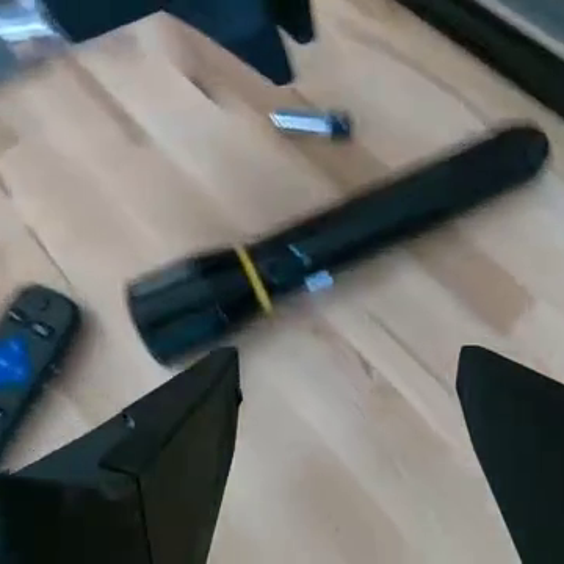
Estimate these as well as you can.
**From the camera's view, which way should the black remote be slid if it is meant to get closer to the small battery at (326,124) sideways: left or right?**
Right.

**If the image were flipped left-to-right, on which side of the black remote would the black flashlight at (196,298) be, left or right?**
Left.

**A guess about which side of the black flashlight the small battery at (326,124) is on turned out incorrect. Which side was guessed, right or left?**
Left.

